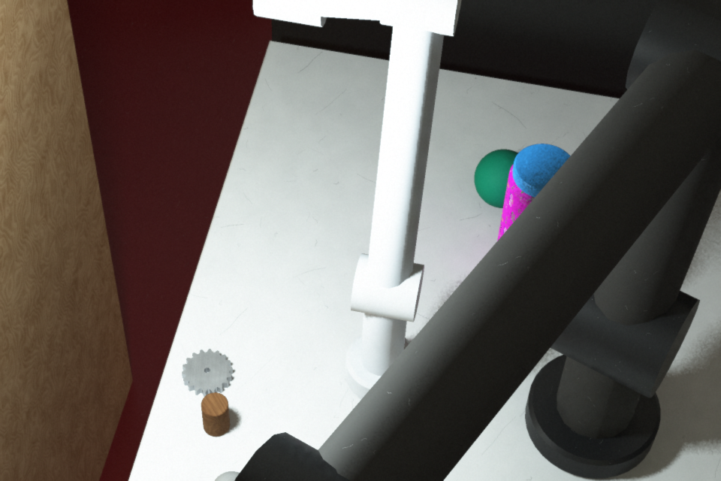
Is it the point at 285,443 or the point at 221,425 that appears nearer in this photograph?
the point at 285,443

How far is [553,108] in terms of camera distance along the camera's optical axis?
181.6cm

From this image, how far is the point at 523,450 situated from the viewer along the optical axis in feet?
5.050

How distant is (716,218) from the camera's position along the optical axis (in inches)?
67.90

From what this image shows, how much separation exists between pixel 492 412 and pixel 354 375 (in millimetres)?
522

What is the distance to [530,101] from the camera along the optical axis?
1.821 m

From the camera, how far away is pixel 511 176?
157.6cm

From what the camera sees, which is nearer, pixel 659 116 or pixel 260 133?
pixel 659 116

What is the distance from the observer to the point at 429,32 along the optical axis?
1.247 metres

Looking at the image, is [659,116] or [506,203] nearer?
[659,116]

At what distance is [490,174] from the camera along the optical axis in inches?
66.05

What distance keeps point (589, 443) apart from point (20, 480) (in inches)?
35.38

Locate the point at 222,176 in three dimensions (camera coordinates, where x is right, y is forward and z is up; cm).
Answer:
(-26.5, 291.2, 12.2)

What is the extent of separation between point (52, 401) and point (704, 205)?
1.177 meters

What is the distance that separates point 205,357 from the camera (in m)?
1.582

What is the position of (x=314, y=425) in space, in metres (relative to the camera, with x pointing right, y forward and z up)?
(-0.047, 1.549, -0.189)

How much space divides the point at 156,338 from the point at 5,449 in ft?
2.395
